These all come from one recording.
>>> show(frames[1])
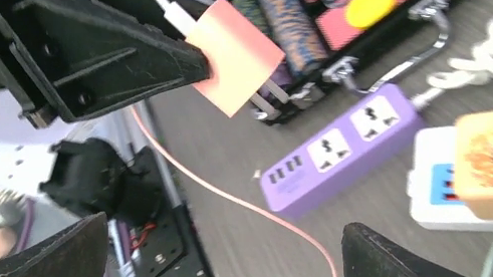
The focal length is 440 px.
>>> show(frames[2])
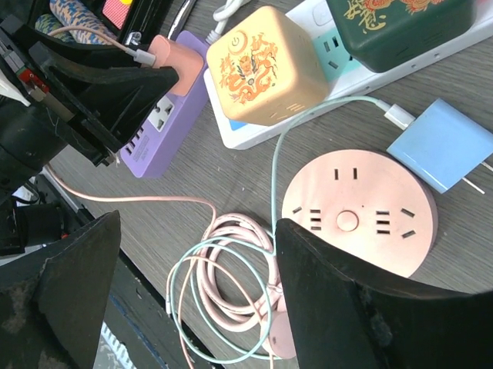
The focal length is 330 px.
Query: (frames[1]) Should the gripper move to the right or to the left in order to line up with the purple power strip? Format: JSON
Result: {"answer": "right"}
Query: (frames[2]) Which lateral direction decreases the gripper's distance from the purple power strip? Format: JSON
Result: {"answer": "left"}
